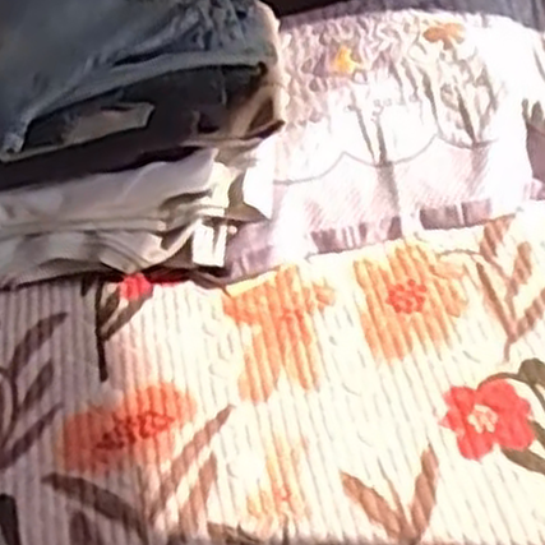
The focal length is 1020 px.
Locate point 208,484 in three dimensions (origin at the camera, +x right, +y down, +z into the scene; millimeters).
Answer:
(-63, 210, 1013)

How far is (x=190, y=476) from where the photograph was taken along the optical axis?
1.018 metres

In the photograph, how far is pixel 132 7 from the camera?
1.193 metres

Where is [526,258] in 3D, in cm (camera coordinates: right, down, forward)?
(29.4, -1.6, 118.1)

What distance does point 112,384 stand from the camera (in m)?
1.114

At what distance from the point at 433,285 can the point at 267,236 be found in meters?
0.197

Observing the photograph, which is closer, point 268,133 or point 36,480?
point 36,480

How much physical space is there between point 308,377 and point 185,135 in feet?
1.005

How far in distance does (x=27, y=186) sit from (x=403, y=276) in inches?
17.42

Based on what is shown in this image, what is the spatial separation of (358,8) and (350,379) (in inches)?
20.19

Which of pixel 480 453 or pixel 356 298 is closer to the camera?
pixel 480 453

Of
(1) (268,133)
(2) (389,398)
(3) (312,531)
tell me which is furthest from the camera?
(1) (268,133)

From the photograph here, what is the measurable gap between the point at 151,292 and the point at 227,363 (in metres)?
0.144

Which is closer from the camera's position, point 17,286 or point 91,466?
point 91,466

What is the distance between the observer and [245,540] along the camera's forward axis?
38.06 inches

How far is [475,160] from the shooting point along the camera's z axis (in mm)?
1210

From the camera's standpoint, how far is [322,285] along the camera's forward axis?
3.850 feet

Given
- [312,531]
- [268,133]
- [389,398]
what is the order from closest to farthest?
[312,531] → [389,398] → [268,133]

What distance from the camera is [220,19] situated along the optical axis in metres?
1.139

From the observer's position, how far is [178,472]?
3.358 ft

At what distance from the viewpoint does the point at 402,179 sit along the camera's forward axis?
1.211 metres

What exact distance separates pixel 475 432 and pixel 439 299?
0.177 metres

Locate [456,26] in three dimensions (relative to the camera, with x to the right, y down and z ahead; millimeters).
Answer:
(225, -302, 1254)
